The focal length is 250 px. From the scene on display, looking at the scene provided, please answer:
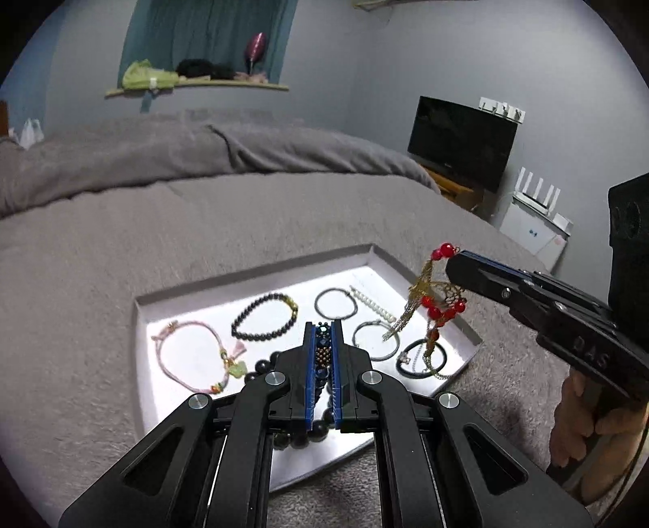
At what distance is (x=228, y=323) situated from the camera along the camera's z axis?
0.228 m

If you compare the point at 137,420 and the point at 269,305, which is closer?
the point at 137,420

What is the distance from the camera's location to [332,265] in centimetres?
30.3

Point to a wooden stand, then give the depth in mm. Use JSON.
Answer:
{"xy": [454, 187], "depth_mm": 1195}

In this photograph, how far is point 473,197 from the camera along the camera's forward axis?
1.278 meters

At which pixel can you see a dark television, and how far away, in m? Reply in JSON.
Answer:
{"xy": [462, 142], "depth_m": 1.198}

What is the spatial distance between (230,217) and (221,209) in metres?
0.039

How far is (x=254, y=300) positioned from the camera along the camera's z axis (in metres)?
0.253

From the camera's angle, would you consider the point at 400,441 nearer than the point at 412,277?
Yes

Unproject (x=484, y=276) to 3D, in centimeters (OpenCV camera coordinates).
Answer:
(8.4, 0.4, 11.3)

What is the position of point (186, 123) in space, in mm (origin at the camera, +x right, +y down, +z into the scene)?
(-566, -590, 780)

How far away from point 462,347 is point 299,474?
0.653 feet

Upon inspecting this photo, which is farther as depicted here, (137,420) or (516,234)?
(516,234)

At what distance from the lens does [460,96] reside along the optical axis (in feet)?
4.119

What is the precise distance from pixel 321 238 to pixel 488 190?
1.416 m

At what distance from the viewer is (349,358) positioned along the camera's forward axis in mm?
91

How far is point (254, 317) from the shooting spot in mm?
241

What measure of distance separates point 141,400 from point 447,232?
22.81 inches

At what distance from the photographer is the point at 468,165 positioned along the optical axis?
3.980 ft
